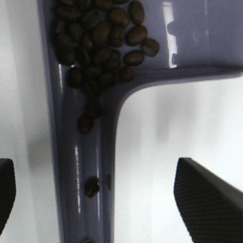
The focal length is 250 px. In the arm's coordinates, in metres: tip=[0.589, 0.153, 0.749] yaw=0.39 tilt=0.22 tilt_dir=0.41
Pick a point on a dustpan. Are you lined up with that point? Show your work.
Dustpan: pixel (86, 101)
Going straight down, the gripper lands at: (81, 143)
Error right in the picture ≈ 0.003 m
Error up in the picture ≈ 0.026 m
Picture right, in the arm's axes = (cos(yaw), sin(yaw)) = (cos(0.39), sin(0.39)) = (0.925, 0.380)
Picture up, in the arm's axes = (-sin(yaw), cos(yaw)) = (-0.380, 0.925)
Move = error right * picture right + error up * picture up = 0.003 * (0.925, 0.380) + 0.026 * (-0.380, 0.925) = (-0.007, 0.025) m
Goal = tip + move = (0.589, 0.153) + (-0.007, 0.025) = (0.582, 0.178) m
Length of the move = sqrt((-0.007)^2 + 0.025^2) = 0.026 m
Lined up (within 0.02 m)? 0.026 >= 0.02, so no
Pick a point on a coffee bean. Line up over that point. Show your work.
Coffee bean: pixel (101, 40)
Going straight down, the gripper lands at: (81, 143)
Error right in the picture ≈ 0.012 m
Error up in the picture ≈ 0.060 m
Picture right, in the arm's axes = (cos(yaw), sin(yaw)) = (cos(0.39), sin(0.39)) = (0.925, 0.380)
Picture up, in the arm's axes = (-sin(yaw), cos(yaw)) = (-0.380, 0.925)
Move = error right * picture right + error up * picture up = 0.012 * (0.925, 0.380) + 0.060 * (-0.380, 0.925) = (-0.012, 0.060) m
Goal = tip + move = (0.589, 0.153) + (-0.012, 0.060) = (0.577, 0.213) m
Length of the move = sqrt((-0.012)^2 + 0.060^2) = 0.061 m
Lined up before moving (within 0.02 m)? 0.061 >= 0.02, so no
